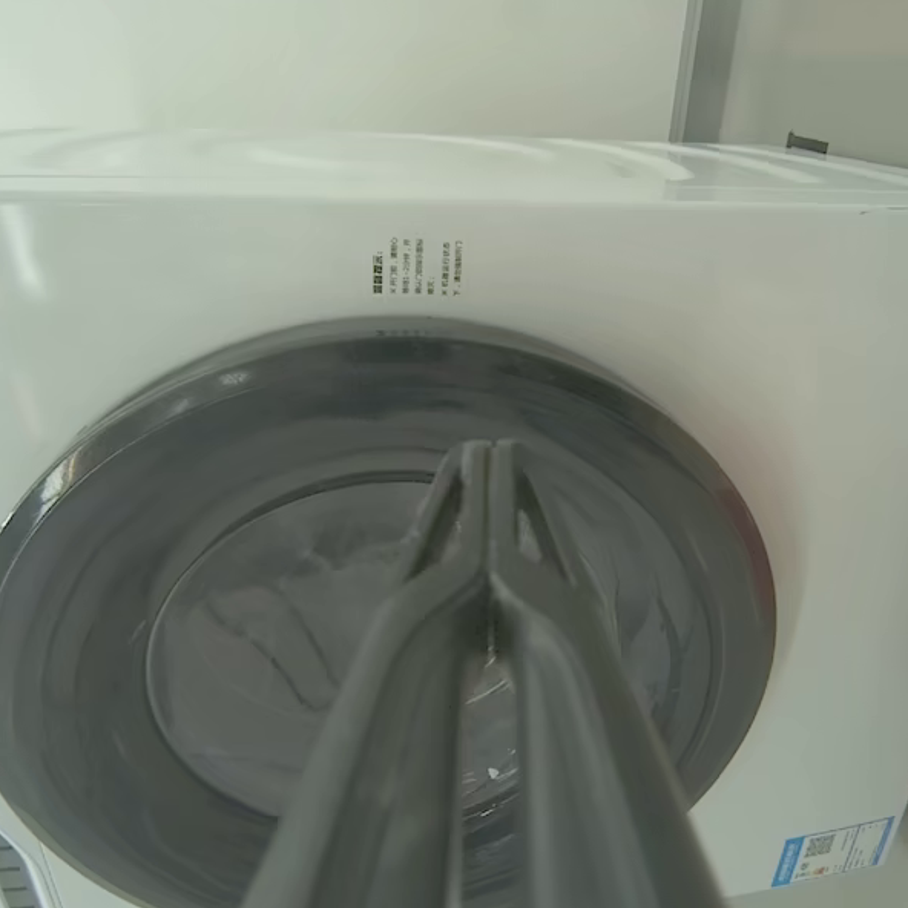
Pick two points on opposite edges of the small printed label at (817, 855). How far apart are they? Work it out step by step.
Actual size: about 10.4 cm
Endpoints: (778, 864), (887, 840)
Apparent size = sqrt((887 - 778)^2 + (864 - 840)^2) = 112 px
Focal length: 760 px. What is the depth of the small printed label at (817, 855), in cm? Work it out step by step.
Distance = focal length * actual size / apparent size = 760 * 10.4 / 112 = 70.6 cm
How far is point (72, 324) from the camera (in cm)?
38.2
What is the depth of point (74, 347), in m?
0.39
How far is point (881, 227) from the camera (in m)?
0.43
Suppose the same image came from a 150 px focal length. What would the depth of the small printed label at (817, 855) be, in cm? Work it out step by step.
Distance = focal length * actual size / apparent size = 150 * 10.4 / 112 = 13.9 cm
